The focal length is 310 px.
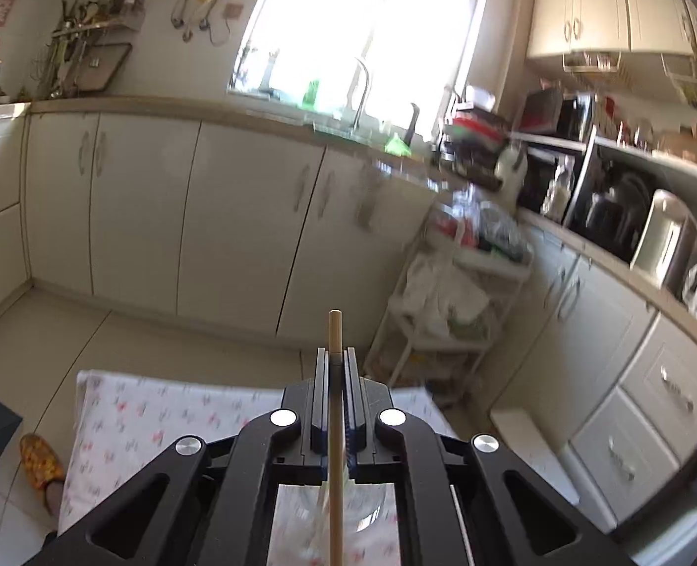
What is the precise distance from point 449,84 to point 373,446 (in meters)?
1.77

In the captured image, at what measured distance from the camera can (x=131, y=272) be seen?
859 mm

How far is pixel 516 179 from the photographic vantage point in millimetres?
1073

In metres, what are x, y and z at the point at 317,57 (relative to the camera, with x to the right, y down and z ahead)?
(-0.131, -1.074, 1.163)

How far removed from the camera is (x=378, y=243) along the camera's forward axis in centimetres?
96.8

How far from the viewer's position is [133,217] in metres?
0.78

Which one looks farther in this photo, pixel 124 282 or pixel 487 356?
pixel 487 356

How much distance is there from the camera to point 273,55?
111.3 cm

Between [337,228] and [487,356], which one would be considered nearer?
[337,228]

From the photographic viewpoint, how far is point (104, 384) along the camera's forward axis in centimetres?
28.3

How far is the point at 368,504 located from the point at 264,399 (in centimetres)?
19.7

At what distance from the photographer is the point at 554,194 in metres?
0.89

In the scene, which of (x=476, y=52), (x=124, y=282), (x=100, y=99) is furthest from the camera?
(x=476, y=52)

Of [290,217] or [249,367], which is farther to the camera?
[249,367]

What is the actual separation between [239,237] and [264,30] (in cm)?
107.2

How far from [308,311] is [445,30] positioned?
1633 mm

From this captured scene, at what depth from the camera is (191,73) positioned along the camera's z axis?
1.00 metres

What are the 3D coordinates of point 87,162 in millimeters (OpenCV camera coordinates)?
(-822, -387, 647)

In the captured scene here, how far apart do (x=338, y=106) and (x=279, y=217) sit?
2.508ft

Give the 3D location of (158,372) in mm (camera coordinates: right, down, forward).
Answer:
(-601, 289, 807)

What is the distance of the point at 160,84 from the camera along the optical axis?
3.190 feet

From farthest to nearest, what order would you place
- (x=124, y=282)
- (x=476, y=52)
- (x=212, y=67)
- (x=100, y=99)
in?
1. (x=476, y=52)
2. (x=212, y=67)
3. (x=124, y=282)
4. (x=100, y=99)

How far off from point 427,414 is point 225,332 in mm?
830
